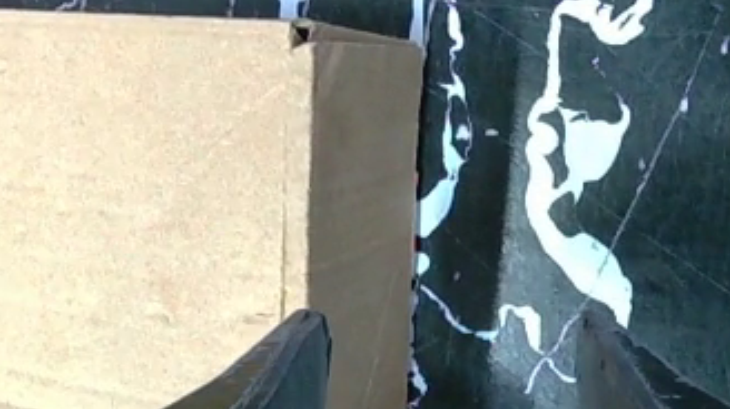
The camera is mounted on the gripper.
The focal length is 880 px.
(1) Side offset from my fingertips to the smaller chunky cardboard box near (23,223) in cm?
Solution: Left 9.5 cm
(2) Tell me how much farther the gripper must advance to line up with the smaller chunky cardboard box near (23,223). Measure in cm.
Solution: 4.2 cm
